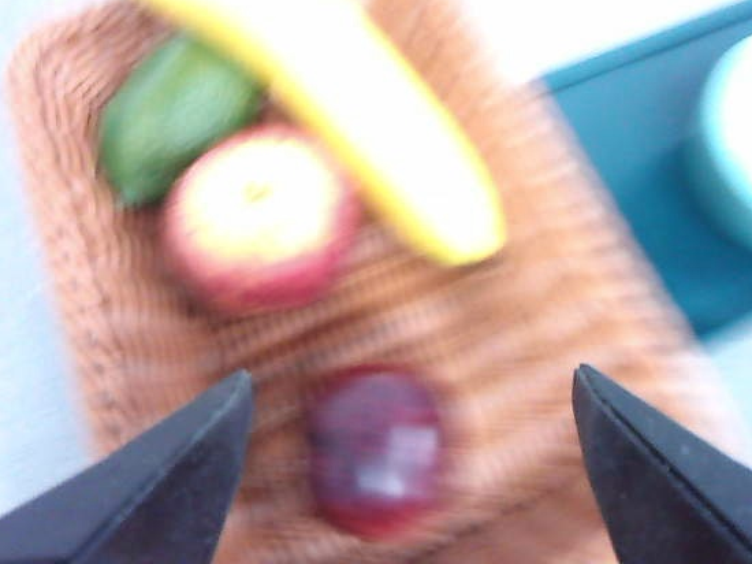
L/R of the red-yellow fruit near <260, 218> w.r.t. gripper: left
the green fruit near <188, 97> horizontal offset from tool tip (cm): 9.6 to the left
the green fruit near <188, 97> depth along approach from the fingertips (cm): 15.9
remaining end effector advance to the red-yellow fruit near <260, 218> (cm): 10.9
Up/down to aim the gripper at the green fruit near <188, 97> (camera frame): up
